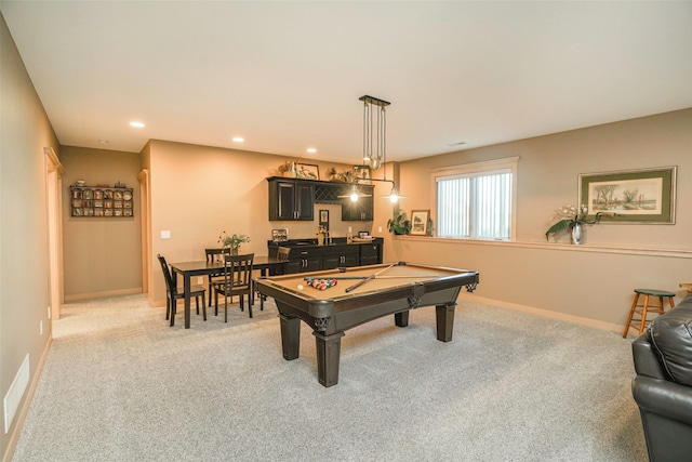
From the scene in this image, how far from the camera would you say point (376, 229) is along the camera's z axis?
7.79 metres

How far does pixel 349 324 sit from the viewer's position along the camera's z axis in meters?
2.90

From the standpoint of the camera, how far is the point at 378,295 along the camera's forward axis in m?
2.94

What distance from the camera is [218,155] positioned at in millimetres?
5906

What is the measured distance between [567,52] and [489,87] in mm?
733

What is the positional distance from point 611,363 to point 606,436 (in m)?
1.46

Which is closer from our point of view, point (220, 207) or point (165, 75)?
point (165, 75)

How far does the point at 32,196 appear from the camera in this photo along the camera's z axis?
9.98 feet

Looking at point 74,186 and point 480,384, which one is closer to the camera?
point 480,384

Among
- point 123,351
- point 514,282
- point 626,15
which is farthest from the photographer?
point 514,282

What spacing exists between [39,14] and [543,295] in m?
6.09

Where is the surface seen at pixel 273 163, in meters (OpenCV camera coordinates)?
(-1.40, -1.29, 6.53)

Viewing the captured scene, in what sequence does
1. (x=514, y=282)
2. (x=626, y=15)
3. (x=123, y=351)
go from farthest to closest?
(x=514, y=282) > (x=123, y=351) > (x=626, y=15)

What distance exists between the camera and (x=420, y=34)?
91.3 inches

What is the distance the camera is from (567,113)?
4.03 m

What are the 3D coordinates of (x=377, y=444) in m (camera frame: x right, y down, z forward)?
(0.20, 1.33, 2.12)

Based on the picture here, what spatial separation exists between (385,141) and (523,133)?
203 cm

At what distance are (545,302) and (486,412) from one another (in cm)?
321

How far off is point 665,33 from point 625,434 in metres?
2.68

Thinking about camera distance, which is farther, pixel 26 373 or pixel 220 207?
pixel 220 207

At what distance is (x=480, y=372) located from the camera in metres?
3.08

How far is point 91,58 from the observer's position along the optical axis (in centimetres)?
269

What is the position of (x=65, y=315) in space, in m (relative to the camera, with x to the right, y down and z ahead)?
(-4.09, 1.23, 4.96)
